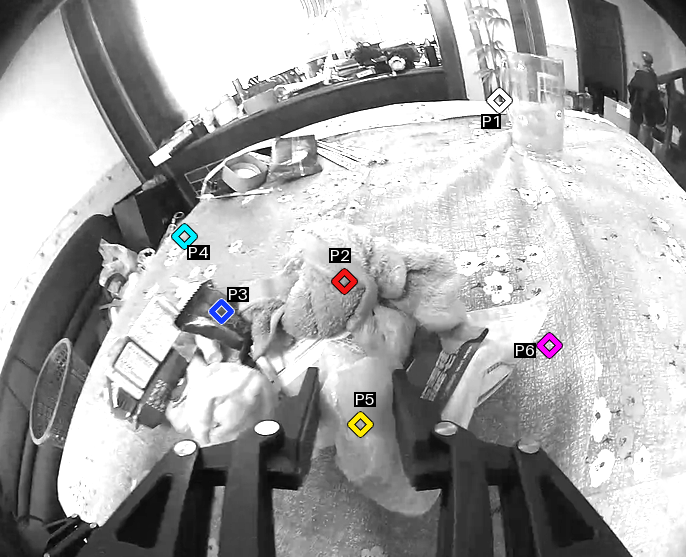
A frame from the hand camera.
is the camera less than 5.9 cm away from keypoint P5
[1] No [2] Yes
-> 1
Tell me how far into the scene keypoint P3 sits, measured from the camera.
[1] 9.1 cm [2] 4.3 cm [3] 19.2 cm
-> 3
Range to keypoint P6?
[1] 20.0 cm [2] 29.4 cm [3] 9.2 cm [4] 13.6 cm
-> 4
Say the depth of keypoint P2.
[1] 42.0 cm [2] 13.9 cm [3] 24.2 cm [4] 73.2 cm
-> 2
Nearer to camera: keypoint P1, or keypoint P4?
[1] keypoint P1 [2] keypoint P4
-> 2
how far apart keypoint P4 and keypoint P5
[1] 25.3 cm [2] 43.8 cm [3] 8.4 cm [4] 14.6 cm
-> 2
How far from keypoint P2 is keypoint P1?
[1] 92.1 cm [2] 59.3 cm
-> 1
